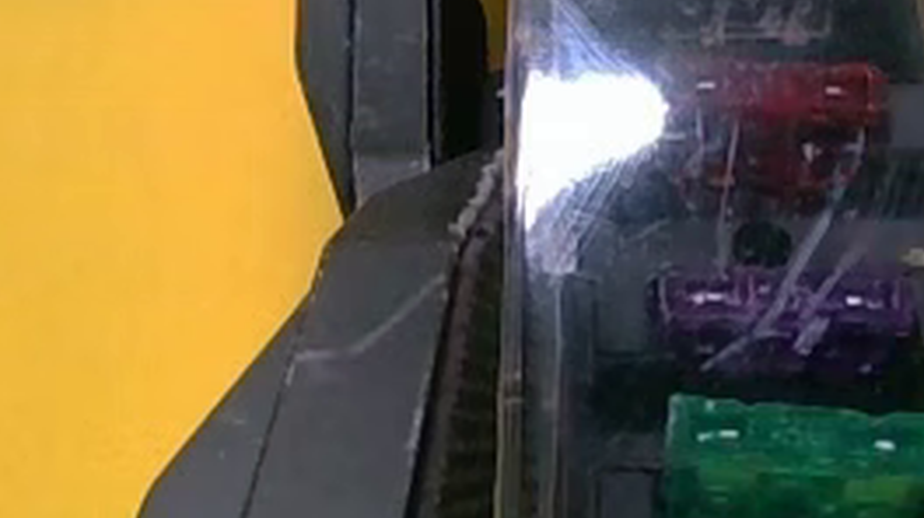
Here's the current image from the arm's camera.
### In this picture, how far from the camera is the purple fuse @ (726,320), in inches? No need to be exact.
4 in

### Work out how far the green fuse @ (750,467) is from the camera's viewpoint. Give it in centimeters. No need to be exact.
8 cm

